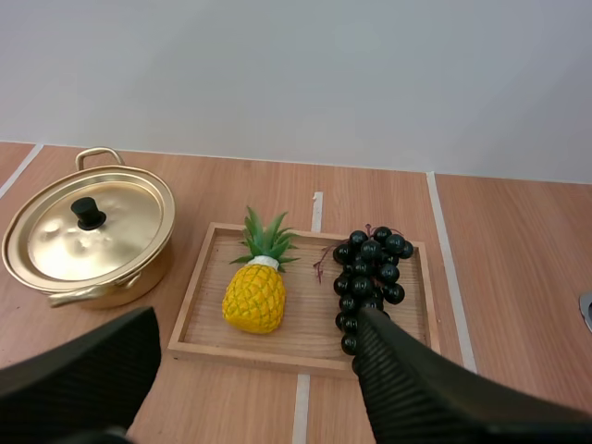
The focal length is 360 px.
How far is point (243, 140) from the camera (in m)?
0.530
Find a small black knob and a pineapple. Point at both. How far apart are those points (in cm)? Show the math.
Small black knob: pixel (91, 217), depth ≈ 36.3 cm
Pineapple: pixel (253, 302), depth ≈ 33.3 cm
Gap in the image plane ≈ 18.7 cm
Depth gap = 36.3 - 33.3 = 3.0 cm
Straight-line distance = sqrt(gap in the image plane^2 + depth gap^2) = sqrt(18.7^2 + 3.0^2) = 18.9 cm
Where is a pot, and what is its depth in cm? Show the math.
Position in the image: (87, 242)
Edges: (42, 292), (157, 177)
Span in pixels = sqrt((157 - 42)^2 + (292 - 177)^2) = 163 px
Real span ≈ 16.5 cm
Depth = focal length * real span / span in pixels = 360 * 16.5 / 163 = 36.4 cm
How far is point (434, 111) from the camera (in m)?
0.462
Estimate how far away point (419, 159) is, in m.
0.525
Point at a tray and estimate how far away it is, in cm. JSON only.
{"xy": [305, 346], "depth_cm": 36.4}
